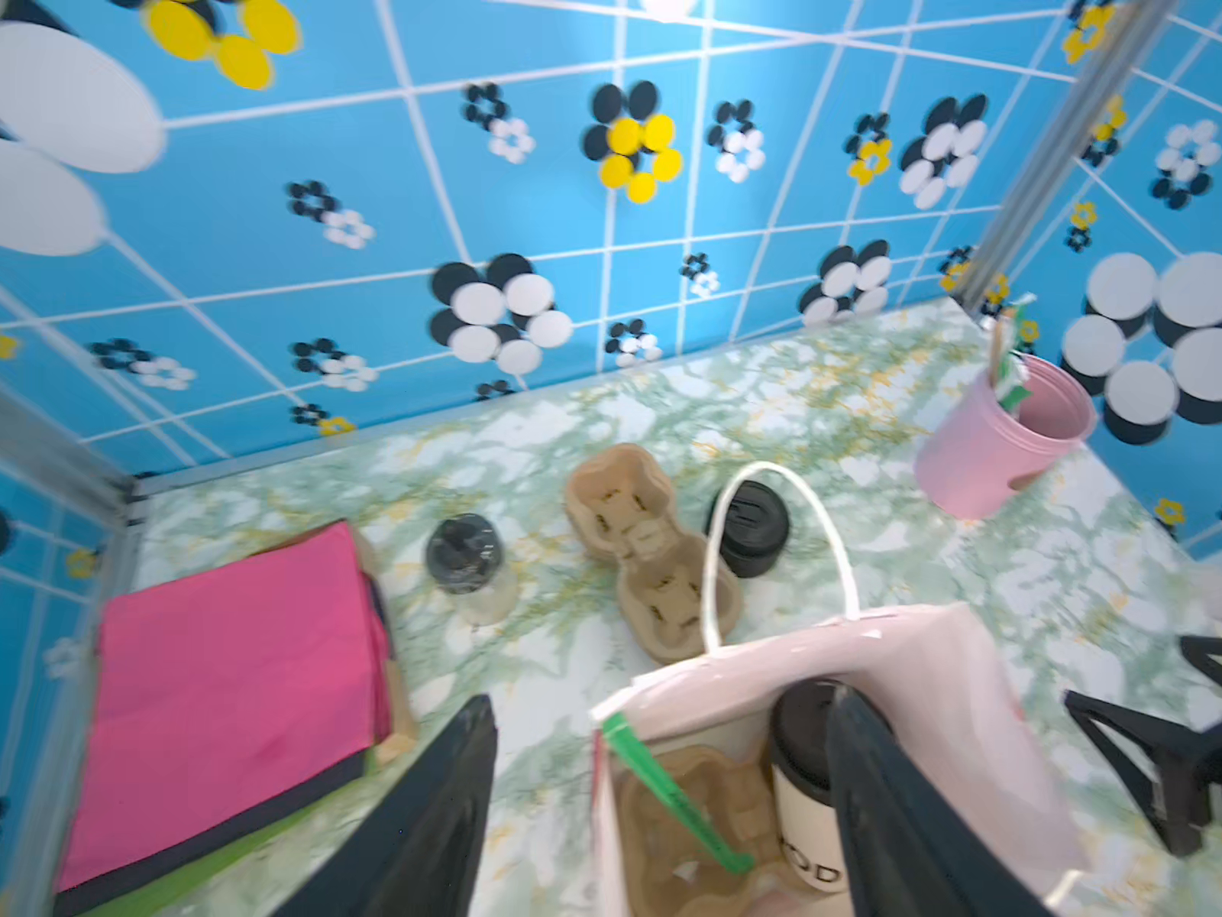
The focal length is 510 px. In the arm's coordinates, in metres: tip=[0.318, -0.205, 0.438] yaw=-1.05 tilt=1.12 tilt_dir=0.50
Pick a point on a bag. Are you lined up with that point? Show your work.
Bag: at (949, 675)
Going straight down, the gripper lands at: (626, 816)
Offset right in the image ≈ 0.184 m
Offset up in the image ≈ 0.055 m
Image right, in the arm's axes = (cos(yaw), sin(yaw)) = (cos(-1.05), sin(-1.05)) = (0.498, -0.867)
Image up, in the arm's axes = (-sin(yaw), cos(yaw)) = (0.867, 0.498)
Move = offset right · image right + offset up · image up = 0.184 · (0.498, -0.867) + 0.055 · (0.867, 0.498) = (0.139, -0.132) m
Goal = tip + move = (0.318, -0.205) + (0.139, -0.132) = (0.457, -0.337) m
Length of the move = √(0.139² + (-0.132)²) = 0.192 m
Lined up (within 0.02 m)? 0.192 ≥ 0.02, so no
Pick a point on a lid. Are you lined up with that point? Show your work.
Lid: at (798, 715)
Going straight down, the gripper lands at: (626, 816)
Offset right in the image ≈ 0.119 m
Offset up in the image ≈ 0.049 m
Image right, in the arm's axes = (cos(yaw), sin(yaw)) = (cos(-1.05), sin(-1.05)) = (0.498, -0.867)
Image up, in the arm's axes = (-sin(yaw), cos(yaw)) = (0.867, 0.498)
Move = offset right · image right + offset up · image up = 0.119 · (0.498, -0.867) + 0.049 · (0.867, 0.498) = (0.102, -0.079) m
Goal = tip + move = (0.318, -0.205) + (0.102, -0.079) = (0.420, -0.284) m
Length of the move = √(0.102² + (-0.079)²) = 0.129 m
Lined up (within 0.02 m)? 0.129 ≥ 0.02, so no
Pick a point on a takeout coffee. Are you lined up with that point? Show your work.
Takeout coffee: at (808, 801)
Going straight down, the gripper lands at: (626, 816)
Offset right in the image ≈ 0.118 m
Offset up in the image ≈ 0.003 m
Image right, in the arm's axes = (cos(yaw), sin(yaw)) = (cos(-1.05), sin(-1.05)) = (0.498, -0.867)
Image up, in the arm's axes = (-sin(yaw), cos(yaw)) = (0.867, 0.498)
Move = offset right · image right + offset up · image up = 0.118 · (0.498, -0.867) + 0.003 · (0.867, 0.498) = (0.061, -0.101) m
Goal = tip + move = (0.318, -0.205) + (0.061, -0.101) = (0.379, -0.306) m
Length of the move = √(0.061² + (-0.101)²) = 0.118 m
Lined up (within 0.02 m)? 0.118 ≥ 0.02, so no
